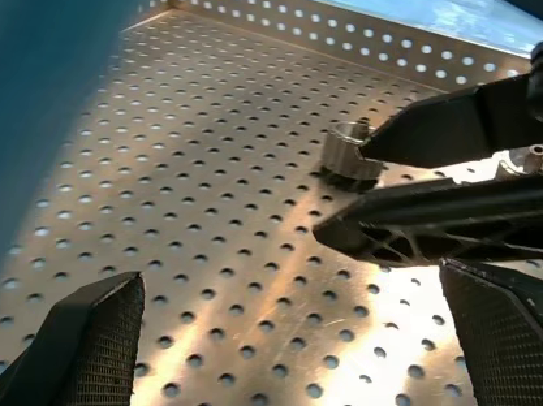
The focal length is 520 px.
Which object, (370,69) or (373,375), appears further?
(370,69)

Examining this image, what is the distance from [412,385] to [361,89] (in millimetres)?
246

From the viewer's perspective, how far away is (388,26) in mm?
403

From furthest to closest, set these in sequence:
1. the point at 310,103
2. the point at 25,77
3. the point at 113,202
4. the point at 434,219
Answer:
the point at 310,103 → the point at 113,202 → the point at 434,219 → the point at 25,77

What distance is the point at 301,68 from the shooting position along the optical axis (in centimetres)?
40.8

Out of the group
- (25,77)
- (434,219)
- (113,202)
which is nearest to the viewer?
(25,77)

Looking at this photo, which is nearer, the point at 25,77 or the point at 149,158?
the point at 25,77

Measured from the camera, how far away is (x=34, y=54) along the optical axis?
0.093 metres

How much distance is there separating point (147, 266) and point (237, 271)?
0.042 metres

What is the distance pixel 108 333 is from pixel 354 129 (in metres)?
0.242

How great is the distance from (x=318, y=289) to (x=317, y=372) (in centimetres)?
4.3

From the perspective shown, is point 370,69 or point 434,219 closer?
point 434,219

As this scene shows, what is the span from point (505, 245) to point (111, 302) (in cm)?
10.3

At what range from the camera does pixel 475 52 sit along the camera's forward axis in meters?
0.387

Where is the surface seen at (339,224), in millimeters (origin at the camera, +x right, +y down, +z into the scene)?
(23, 7, 175)

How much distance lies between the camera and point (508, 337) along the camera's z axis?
3.19 inches

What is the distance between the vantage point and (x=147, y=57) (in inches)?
15.45

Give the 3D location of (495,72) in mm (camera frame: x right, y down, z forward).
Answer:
(165, -97, 388)

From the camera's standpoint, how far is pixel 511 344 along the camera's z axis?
0.080 meters

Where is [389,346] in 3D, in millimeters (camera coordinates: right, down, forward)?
(49, 61, 216)

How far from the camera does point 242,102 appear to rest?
0.358 meters

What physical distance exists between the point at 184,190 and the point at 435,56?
0.233 m

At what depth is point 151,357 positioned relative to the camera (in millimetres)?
201
